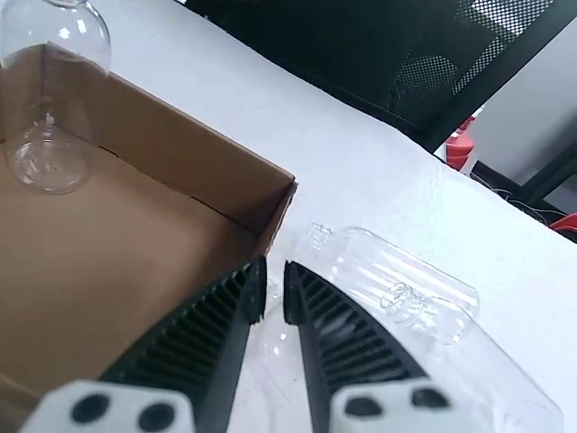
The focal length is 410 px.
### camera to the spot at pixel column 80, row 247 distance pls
21.0 centimeters

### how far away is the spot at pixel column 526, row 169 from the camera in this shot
227.3 centimeters

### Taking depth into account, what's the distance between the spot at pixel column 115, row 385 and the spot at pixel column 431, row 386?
6.1 centimeters

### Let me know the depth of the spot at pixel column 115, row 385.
7.9 centimeters

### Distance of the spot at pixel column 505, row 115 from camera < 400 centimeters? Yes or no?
yes

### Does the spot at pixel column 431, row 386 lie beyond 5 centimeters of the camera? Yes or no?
yes

